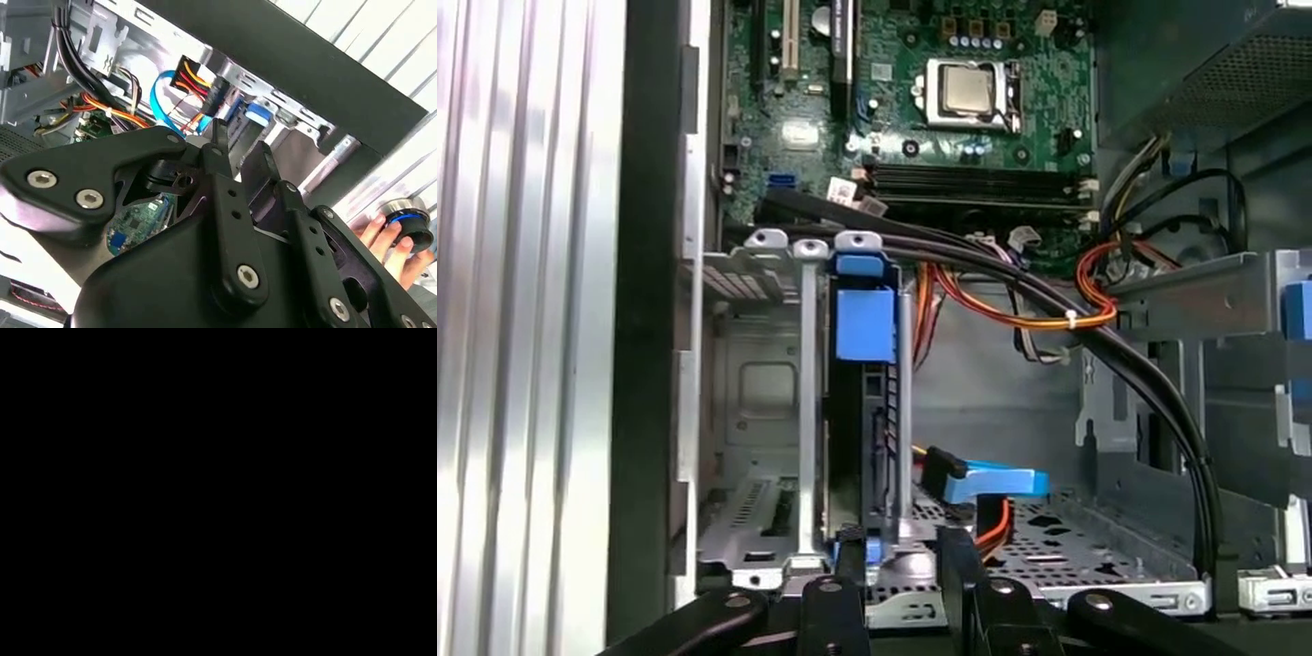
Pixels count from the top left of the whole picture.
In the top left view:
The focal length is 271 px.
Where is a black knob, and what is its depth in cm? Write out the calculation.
Location: (406, 221)
Edges: (399, 198), (418, 252)
Size in pixels = √((418 − 399)² + (252 − 198)²) = 57 px
Actual size ≈ 7.6 cm
Depth = focal length × actual size / size in pixels = 271 × 7.6 / 57 = 36.1 cm
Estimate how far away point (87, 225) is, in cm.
6.4
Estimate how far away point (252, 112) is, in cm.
18.1
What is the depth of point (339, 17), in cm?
29.0
